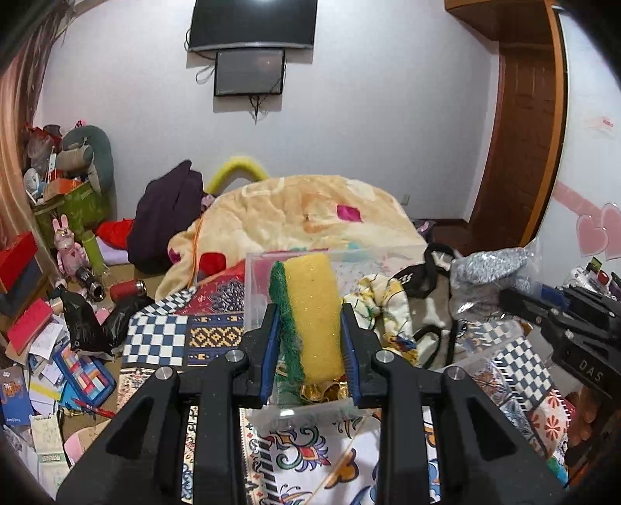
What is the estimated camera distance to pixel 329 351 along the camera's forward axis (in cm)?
10.6

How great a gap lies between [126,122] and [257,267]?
1.570m

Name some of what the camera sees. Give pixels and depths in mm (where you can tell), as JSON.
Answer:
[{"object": "clear plastic bin", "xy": [254, 288]}, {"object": "patterned bedspread", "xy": [155, 342], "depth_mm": 215}, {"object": "yellow sponge", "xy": [311, 319], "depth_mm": 110}, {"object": "floral cloth", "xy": [382, 303], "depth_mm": 189}]

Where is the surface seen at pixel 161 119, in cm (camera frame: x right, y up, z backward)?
(-90.8, 79.4, -107.7)

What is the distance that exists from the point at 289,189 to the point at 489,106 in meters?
2.185

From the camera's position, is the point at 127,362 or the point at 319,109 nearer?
the point at 127,362

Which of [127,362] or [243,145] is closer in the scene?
[127,362]

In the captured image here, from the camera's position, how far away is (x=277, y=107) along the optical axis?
124.0cm

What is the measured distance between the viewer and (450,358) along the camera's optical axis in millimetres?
178

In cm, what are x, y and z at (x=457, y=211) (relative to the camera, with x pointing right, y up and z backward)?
(146.3, 39.6, -204.9)

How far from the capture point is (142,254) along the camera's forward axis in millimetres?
612

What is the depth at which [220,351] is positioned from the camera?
8.73 inches

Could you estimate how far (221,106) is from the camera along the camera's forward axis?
3.780ft

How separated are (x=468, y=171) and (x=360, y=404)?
7.950 feet

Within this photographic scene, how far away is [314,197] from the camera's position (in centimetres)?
76.1

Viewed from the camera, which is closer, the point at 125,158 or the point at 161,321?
the point at 161,321

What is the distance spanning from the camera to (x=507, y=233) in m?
1.543

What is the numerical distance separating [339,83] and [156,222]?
1.302 meters
